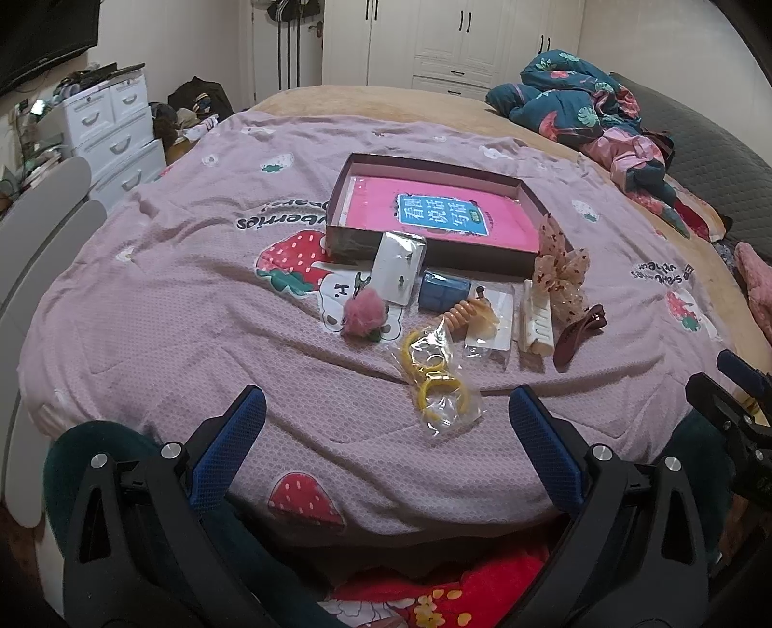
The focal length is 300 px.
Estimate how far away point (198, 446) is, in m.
0.068
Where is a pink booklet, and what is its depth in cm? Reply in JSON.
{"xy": [436, 213], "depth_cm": 39.1}
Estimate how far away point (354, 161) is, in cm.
44.2
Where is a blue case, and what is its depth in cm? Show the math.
Location: (442, 291)
Endpoints: (420, 289), (467, 298)
Apparent size = sqrt((467 - 420)^2 + (298 - 289)^2) = 48 px
Physical size ≈ 4.2 cm
Depth = focal length * physical size / apparent size = 300 * 4.2 / 48 = 26.2 cm
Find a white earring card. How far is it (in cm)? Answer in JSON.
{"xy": [398, 273], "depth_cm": 27.2}
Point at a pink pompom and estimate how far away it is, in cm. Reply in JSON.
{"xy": [363, 314], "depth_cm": 23.0}
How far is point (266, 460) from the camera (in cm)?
17.3
